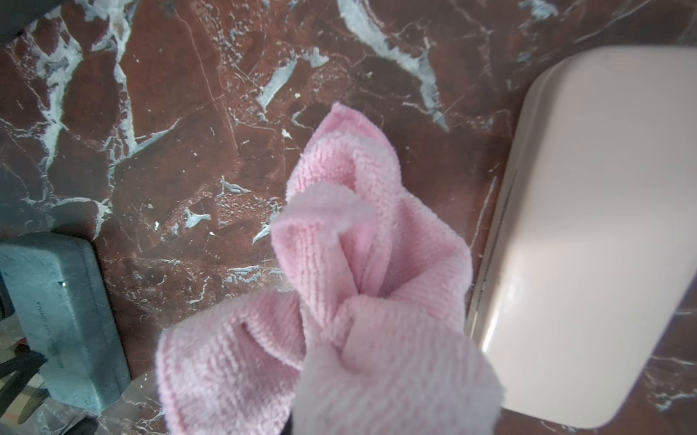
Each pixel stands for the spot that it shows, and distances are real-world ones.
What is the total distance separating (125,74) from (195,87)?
58 mm

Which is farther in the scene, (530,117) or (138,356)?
(138,356)

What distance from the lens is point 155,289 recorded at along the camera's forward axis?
0.722 ft

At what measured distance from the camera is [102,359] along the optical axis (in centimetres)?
23.4

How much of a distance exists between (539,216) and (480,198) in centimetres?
3.2

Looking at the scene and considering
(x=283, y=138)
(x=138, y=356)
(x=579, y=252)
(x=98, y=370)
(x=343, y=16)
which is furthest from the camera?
(x=138, y=356)

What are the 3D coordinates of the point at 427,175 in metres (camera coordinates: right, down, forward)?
(0.049, -0.021, 0.141)

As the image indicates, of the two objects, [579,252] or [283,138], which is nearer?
[579,252]

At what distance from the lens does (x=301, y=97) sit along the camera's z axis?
0.146 meters

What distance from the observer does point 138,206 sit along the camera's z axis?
0.650 feet

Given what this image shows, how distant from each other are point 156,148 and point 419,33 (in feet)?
0.620

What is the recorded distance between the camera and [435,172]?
14.0 centimetres

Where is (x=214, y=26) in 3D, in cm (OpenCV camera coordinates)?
(-7.7, -10.5, 14.7)

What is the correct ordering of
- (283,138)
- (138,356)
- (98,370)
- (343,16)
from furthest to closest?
(138,356) > (98,370) > (283,138) > (343,16)

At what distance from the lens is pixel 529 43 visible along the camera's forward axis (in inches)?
4.54

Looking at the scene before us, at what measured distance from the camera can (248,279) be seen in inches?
7.55

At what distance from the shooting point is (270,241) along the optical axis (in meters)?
0.177

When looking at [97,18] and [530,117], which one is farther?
[97,18]

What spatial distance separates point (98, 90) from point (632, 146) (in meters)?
0.310

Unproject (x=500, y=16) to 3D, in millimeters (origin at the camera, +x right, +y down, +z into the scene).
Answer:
(74, -86, 115)

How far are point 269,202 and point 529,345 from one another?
16.9 centimetres

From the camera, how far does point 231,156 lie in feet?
0.547

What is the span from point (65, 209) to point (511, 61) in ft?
1.156
